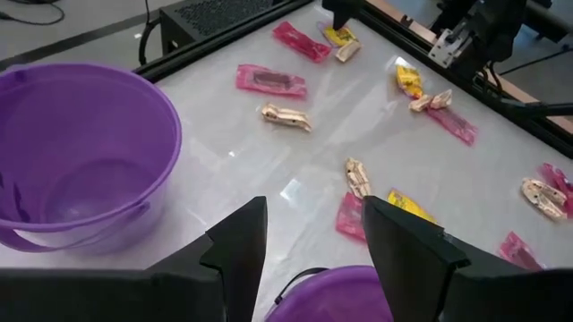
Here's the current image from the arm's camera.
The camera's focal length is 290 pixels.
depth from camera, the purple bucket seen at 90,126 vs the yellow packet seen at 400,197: closer
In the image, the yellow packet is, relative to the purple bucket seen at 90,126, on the right.
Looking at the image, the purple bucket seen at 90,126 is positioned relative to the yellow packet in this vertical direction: up.
